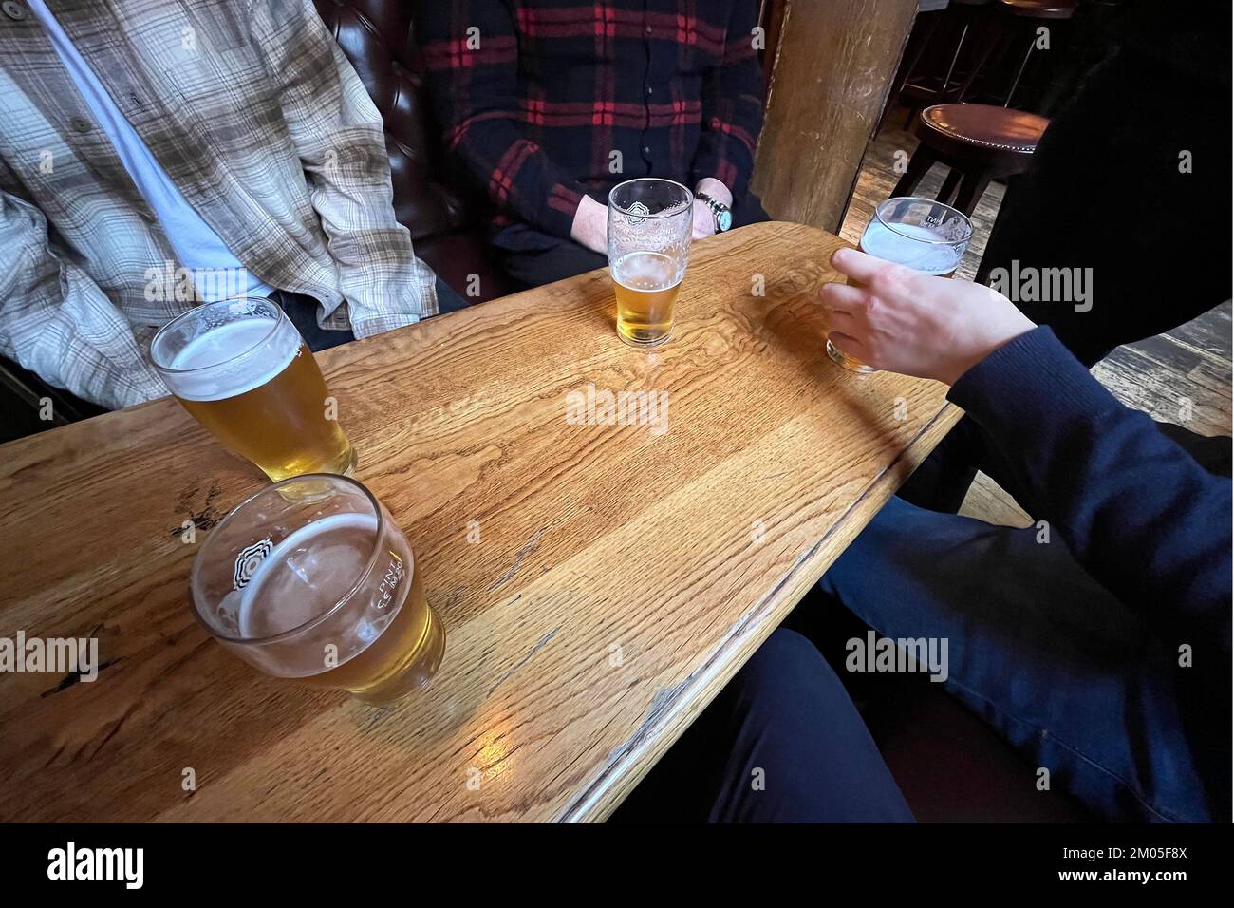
camera-to-glass rim near (327,612) distance (cm): 26
depth of the pint glass of beer near (320,590) (cm): 29
pixel (451,427) depth estimate (cm): 42
spatial distance the glass rim near (327,612) to pixel (451,427) (cm): 18
lens-to-pixel (1071,658) distance (cm): 43
pixel (1086,449) range from camera (cm): 36
depth to pixel (166,704) (cm): 31
